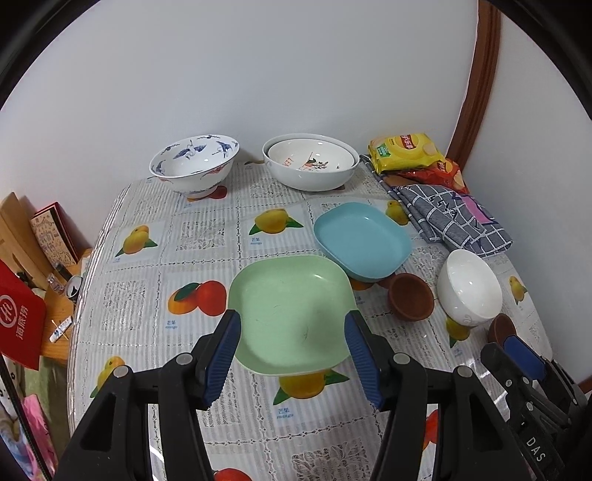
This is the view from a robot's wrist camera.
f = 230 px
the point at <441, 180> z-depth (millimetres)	457
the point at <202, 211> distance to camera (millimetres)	384
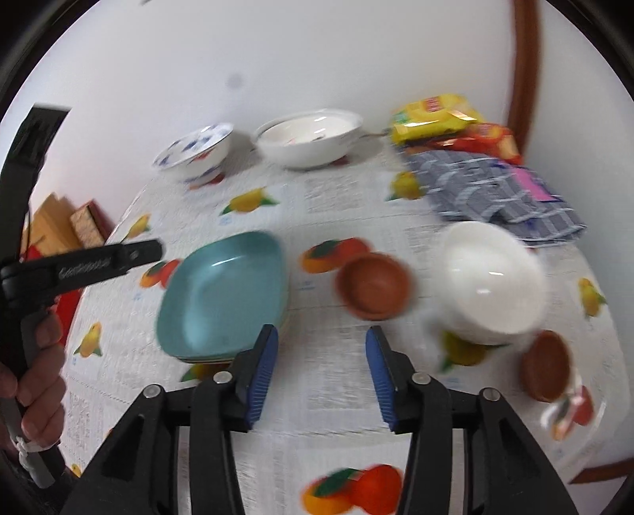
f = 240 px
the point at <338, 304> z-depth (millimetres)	238
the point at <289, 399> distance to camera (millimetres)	186
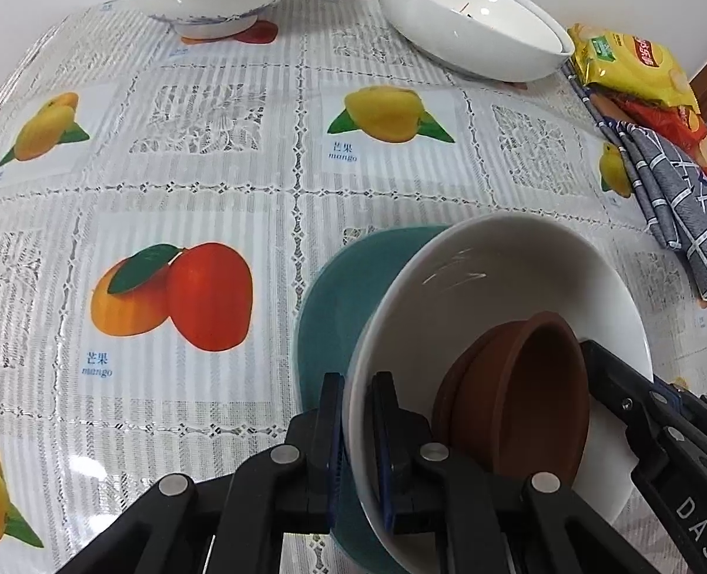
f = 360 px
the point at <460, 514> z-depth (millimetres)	56
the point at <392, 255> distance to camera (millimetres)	139
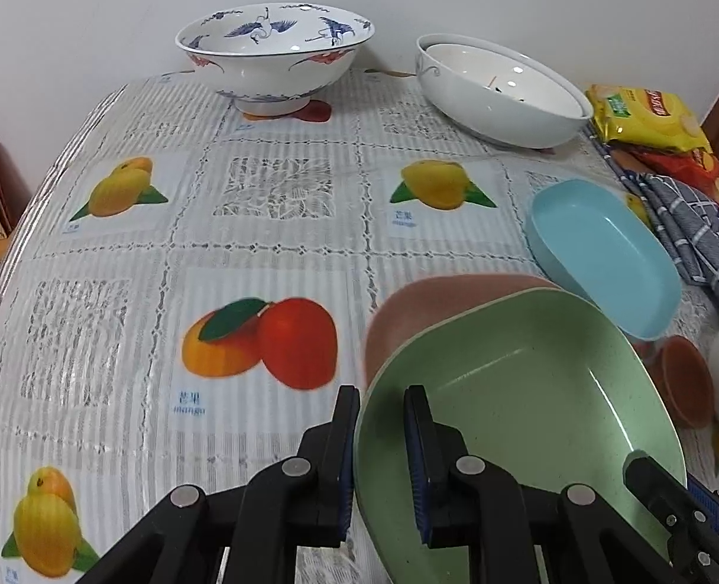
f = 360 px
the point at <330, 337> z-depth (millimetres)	191
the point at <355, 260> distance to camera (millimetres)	220
